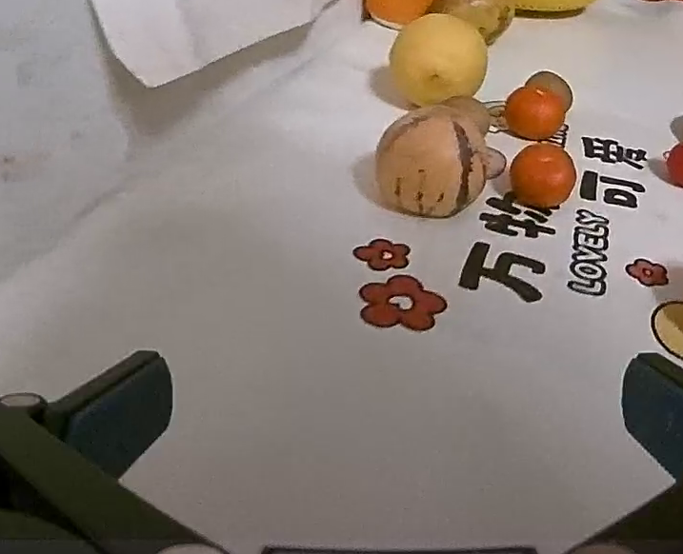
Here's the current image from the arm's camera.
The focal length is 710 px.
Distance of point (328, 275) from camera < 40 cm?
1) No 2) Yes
2
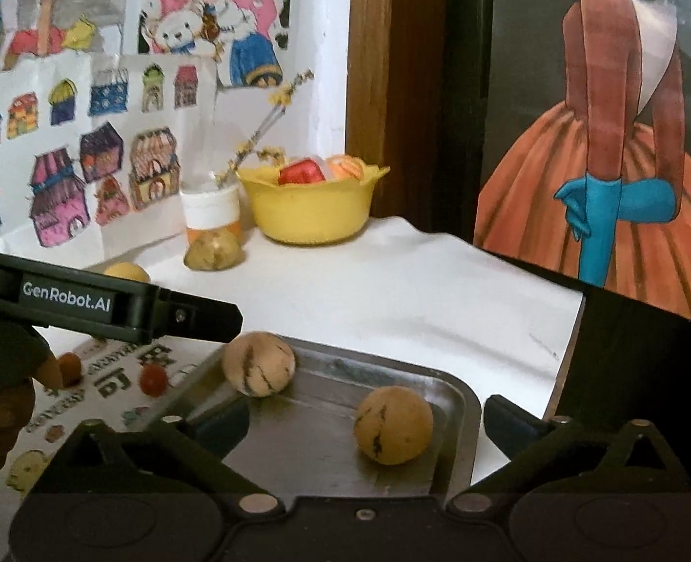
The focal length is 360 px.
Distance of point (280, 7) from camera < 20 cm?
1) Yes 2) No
2
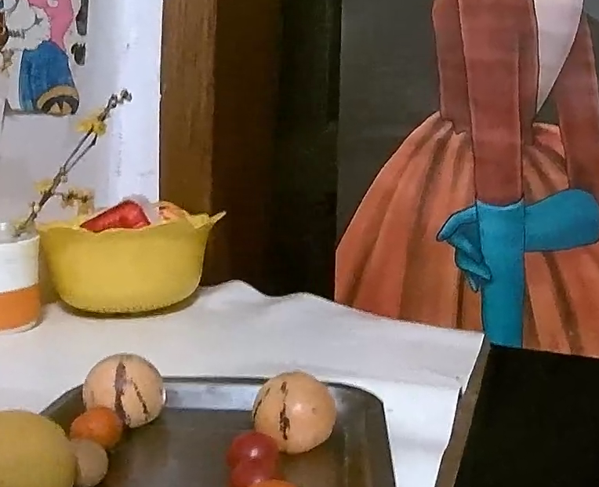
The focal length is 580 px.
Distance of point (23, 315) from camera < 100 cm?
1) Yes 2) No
1
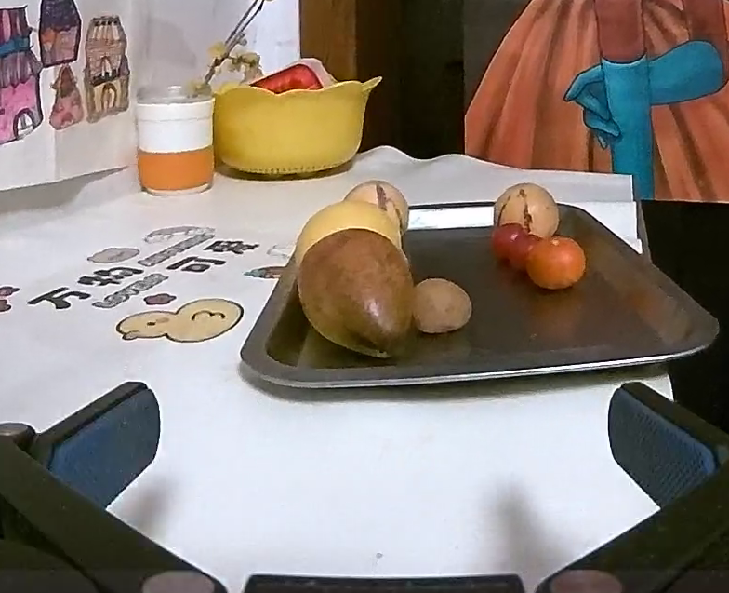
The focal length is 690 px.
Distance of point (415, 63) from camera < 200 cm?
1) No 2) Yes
2
